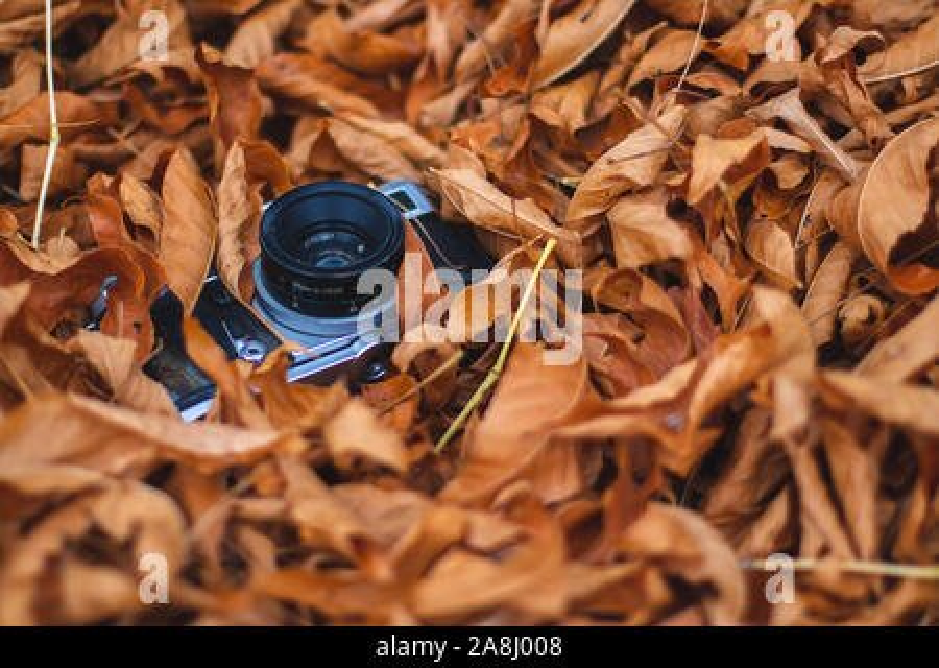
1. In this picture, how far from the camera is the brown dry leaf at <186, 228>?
0.496 m
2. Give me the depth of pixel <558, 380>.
0.440 m
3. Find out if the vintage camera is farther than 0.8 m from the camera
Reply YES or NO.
NO
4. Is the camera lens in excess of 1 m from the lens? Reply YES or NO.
NO
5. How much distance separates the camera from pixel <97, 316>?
0.487 m
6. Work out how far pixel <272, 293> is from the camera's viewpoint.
0.504 m
